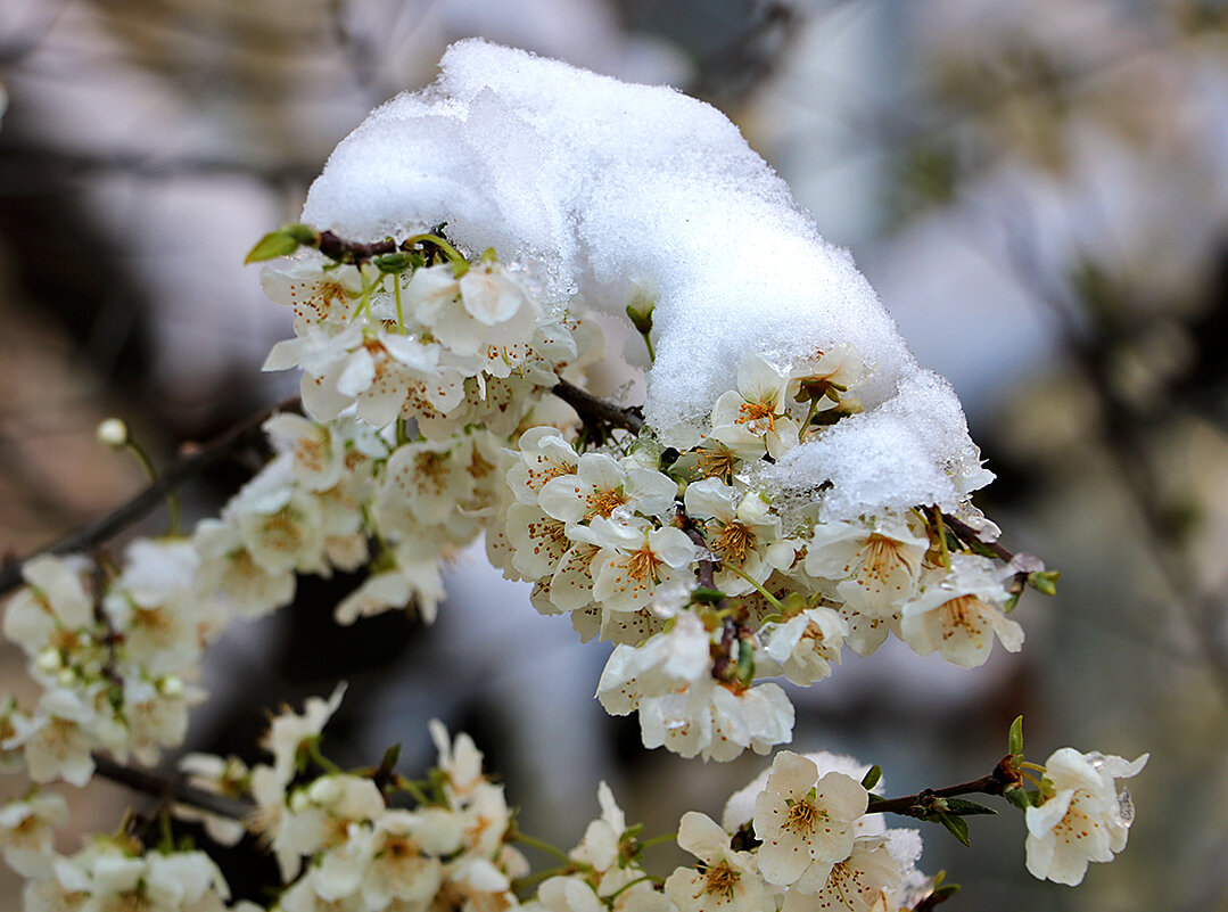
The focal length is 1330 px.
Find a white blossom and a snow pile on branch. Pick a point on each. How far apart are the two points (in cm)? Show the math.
White blossom: at (1079, 814), depth ≈ 22.3 cm
Snow pile on branch: at (662, 241), depth ≈ 24.5 cm
Gap across the image ≈ 12.1 cm
Depth gap = 24.5 - 22.3 = 2.2 cm
Total distance = √(gap across the image² + depth gap²) = √(12.1² + 2.2²) = 12.3 cm
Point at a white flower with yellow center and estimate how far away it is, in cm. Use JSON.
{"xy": [806, 821], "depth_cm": 23.0}
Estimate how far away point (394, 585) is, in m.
0.35
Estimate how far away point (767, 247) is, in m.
0.24
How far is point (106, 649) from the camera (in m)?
0.35
